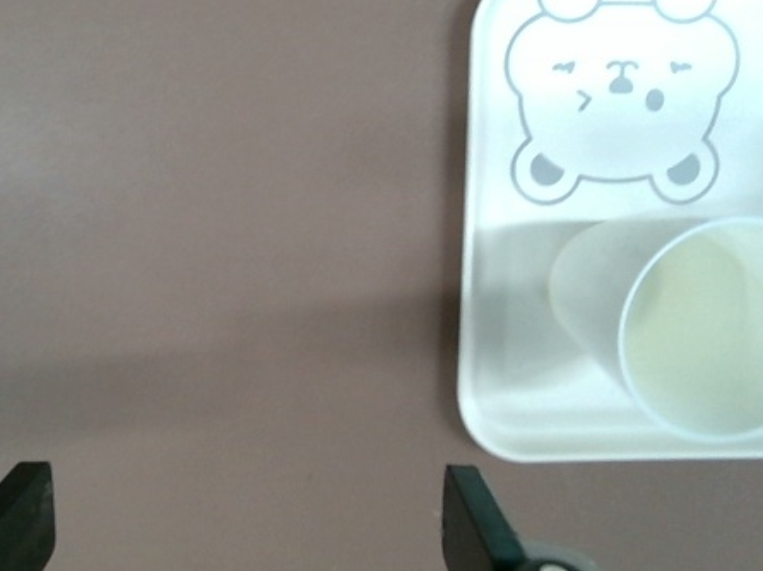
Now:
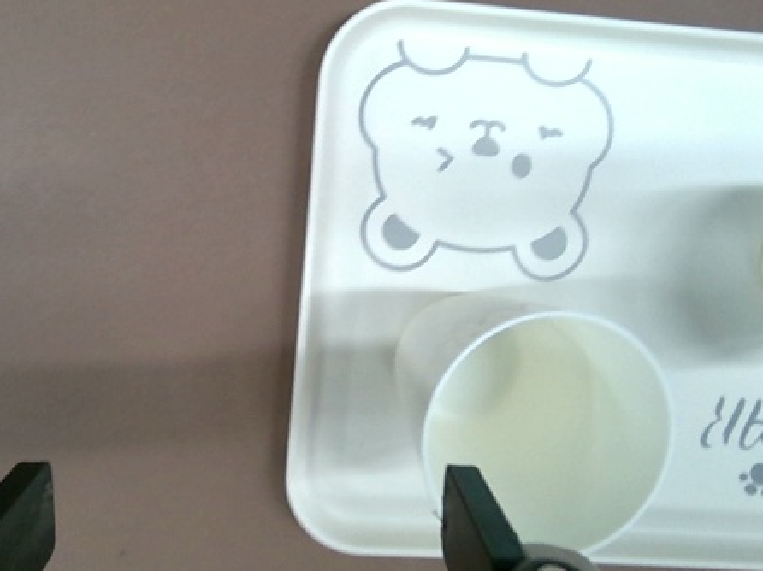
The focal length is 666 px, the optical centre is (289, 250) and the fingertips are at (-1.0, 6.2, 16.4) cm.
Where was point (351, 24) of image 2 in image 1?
out of view
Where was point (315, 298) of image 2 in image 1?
[477, 235]
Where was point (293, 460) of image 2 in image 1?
[462, 384]
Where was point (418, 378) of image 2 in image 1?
[583, 298]
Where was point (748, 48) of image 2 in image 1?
out of view
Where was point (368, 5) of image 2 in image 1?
out of view
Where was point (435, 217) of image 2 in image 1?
[578, 154]
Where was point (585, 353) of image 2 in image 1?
[740, 259]
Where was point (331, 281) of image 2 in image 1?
[486, 219]
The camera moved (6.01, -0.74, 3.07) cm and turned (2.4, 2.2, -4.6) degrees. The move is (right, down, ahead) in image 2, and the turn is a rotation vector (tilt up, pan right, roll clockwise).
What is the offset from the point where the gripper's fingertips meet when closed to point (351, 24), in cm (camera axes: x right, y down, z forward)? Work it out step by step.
In image 1: out of view, so can't triangulate
Depth by eye ≈ 24.3 cm
Right of the camera = (x - centre x) * depth / focal length = (351 - 289) * 24.3 / 666 = 2.3 cm
Down from the camera = (y - centre y) * depth / focal length = (24 - 250) * 24.3 / 666 = -8.2 cm
From the fingertips = (right, down, depth) - fingertips = (2.3, -8.2, 24.3) - (-1.0, 6.2, 16.4) = (3.3, -14.4, 7.9) cm
Between the fingers? no
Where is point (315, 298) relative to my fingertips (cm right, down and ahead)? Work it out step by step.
In image 1: (477, 235)
Lens distortion: small
Corrected for the turn = (477, 235) rotated by (-2.4, -2.2, 4.6) degrees = (449, 277)
Disparity in x = 449 - 315 = 134 px
Pixels from centre = 449 - 289 = 160 px
Depth = (focal length * move right - pixels from centre * move ahead) / disparity = (666 * 6.01 - 160 * 3.07) / 134 = (4002.66 - 491.2) / 134 = 3511.46 / 134 = 26.2 cm
Right of the camera = (x - centre x) * depth / focal length = (315 - 289) * 26.2 / 666 = 1.0 cm
Down from the camera = (y - centre y) * depth / focal length = (298 - 250) * 26.2 / 666 = 1.9 cm
From the fingertips = (right, down, depth) - fingertips = (1.0, 1.9, 26.2) - (-1.0, 6.2, 16.4) = (2.0, -4.3, 9.8) cm
Between the fingers? no
